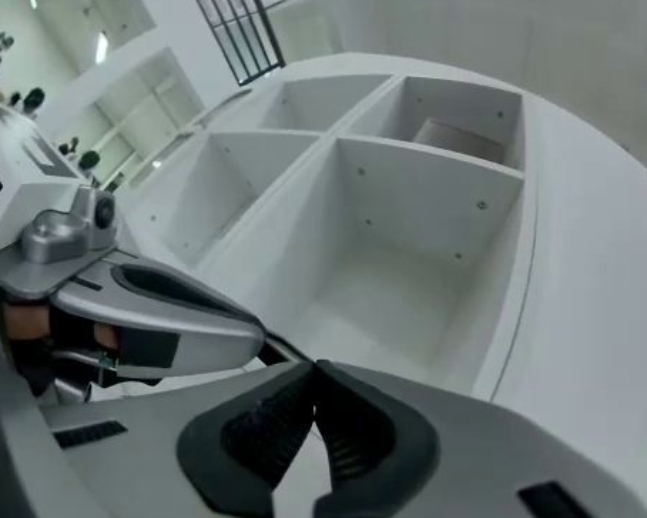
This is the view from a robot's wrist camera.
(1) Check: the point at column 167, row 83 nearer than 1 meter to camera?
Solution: No
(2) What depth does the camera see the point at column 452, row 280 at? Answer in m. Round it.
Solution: 0.40 meters
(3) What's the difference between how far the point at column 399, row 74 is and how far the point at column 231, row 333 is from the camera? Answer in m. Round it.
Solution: 0.32 meters
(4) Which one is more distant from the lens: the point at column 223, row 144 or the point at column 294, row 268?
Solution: The point at column 223, row 144
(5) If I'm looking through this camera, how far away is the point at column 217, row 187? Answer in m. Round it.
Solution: 0.62 meters
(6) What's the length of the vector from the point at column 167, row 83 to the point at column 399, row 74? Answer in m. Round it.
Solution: 3.18 meters
